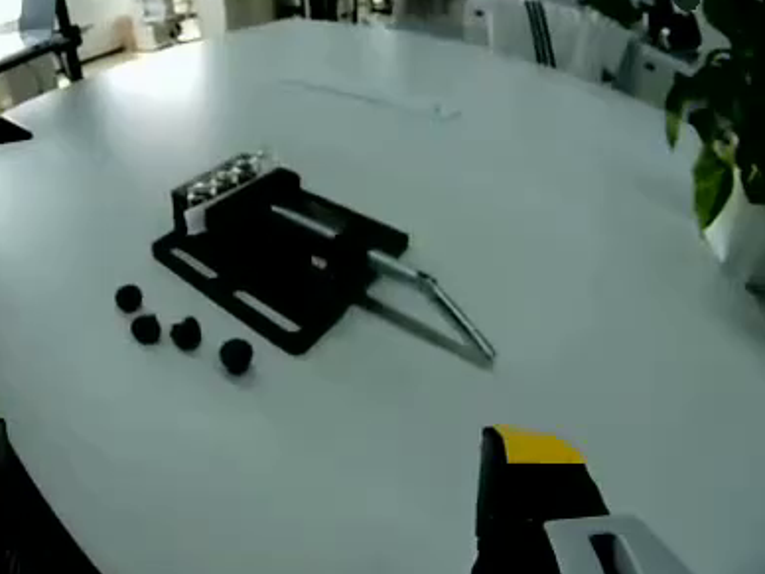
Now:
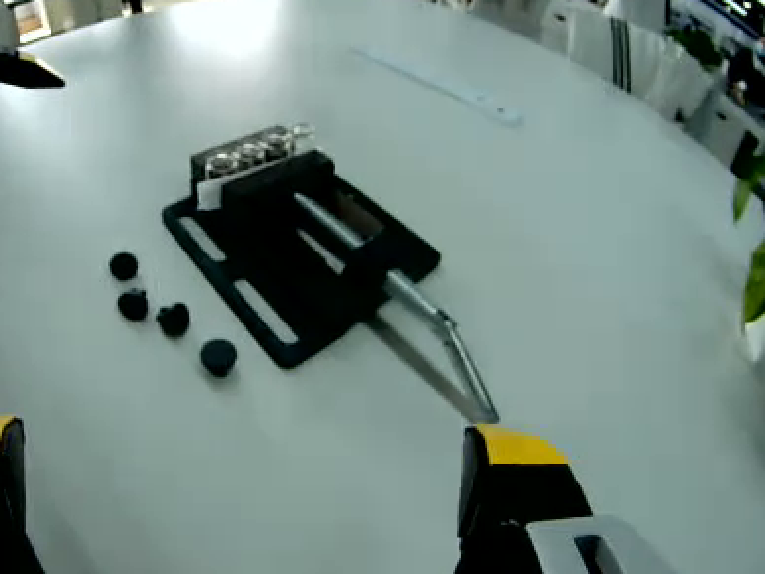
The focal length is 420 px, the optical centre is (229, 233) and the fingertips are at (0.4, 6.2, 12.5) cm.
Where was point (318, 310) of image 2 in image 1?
[312, 302]
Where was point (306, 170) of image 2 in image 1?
[276, 185]
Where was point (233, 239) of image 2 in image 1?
[223, 257]
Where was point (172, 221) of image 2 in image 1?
[163, 253]
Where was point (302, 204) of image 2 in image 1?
[279, 213]
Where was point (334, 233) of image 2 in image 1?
[312, 231]
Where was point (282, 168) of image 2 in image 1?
[255, 187]
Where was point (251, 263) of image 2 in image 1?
[241, 275]
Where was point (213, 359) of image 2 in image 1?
[231, 358]
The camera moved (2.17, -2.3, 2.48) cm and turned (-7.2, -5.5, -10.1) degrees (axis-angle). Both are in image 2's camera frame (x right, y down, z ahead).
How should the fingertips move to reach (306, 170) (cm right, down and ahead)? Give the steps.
In image 1: (276, 185)
Lens distortion: small
With the camera's turn undone = (276, 185) rotated by (7.2, 5.5, 10.1) degrees = (332, 143)
Parallax in y = 143 − 170 = -27 px
Pixels from centre = 143 − 233 = -90 px
Depth = (focal length × move down − pixels from centre × move ahead) ÷ parallax = (420 × (-2.3) − (-90) × 2.48) ÷ (-27) = (-966 − (-223.2)) ÷ (-27) = -742.8 ÷ (-27) = 27.5 cm
Right of the camera = (x − centre x) × depth ÷ focal length = (306 − 229) × 27.5 ÷ 420 = 5.0 cm
Down from the camera = (y − centre y) × depth ÷ focal length = (170 − 233) × 27.5 ÷ 420 = -4.1 cm
Offset = (right, down, depth) − fingertips = (5.0, -4.1, 27.5) − (0.4, 6.2, 12.5) = (4.6, -10.3, 15.0) cm
Between the fingers? no
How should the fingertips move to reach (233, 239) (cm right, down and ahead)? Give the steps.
In image 1: (223, 257)
Lens distortion: small
With the camera's turn undone = (223, 257) rotated by (7.2, 5.5, 10.1) degrees = (264, 207)
Parallax in y = 207 − 239 = -32 px
Pixels from centre = 207 − 233 = -26 px
Depth = (focal length × move down − pixels from centre × move ahead) ÷ parallax = (420 × (-2.3) − (-26) × 2.48) ÷ (-32) = (-966 − (-64.48)) ÷ (-32) = -901.52 ÷ (-32) = 28.2 cm
Right of the camera = (x − centre x) × depth ÷ focal length = (233 − 229) × 28.2 ÷ 420 = 0.3 cm
Down from the camera = (y − centre y) × depth ÷ focal length = (239 − 233) × 28.2 ÷ 420 = 0.4 cm
Offset = (right, down, depth) − fingertips = (0.3, 0.4, 28.2) − (0.4, 6.2, 12.5) = (-0.1, -5.8, 15.7) cm
Between the fingers? no
